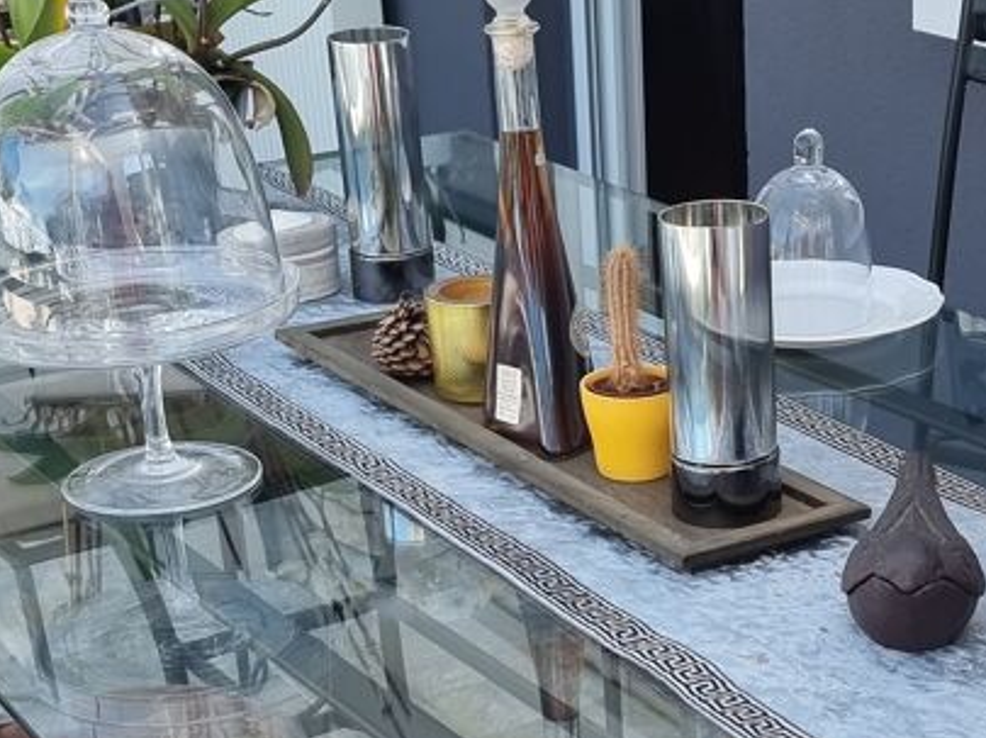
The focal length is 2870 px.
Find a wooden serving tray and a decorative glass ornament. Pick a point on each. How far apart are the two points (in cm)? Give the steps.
Wooden serving tray: at (575, 466), depth ≈ 186.6 cm
Decorative glass ornament: at (122, 237), depth ≈ 194.2 cm
Difference in the image plane ≈ 35.2 cm
Depth difference = 194.2 - 186.6 = 7.6 cm
Distance = √(difference in the image plane² + depth difference²) = √(35.2² + 7.6²) = 36.0 cm
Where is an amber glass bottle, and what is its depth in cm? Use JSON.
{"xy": [524, 247], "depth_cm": 180.4}
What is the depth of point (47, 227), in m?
1.91
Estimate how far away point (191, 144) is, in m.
1.94
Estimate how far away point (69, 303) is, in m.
1.94
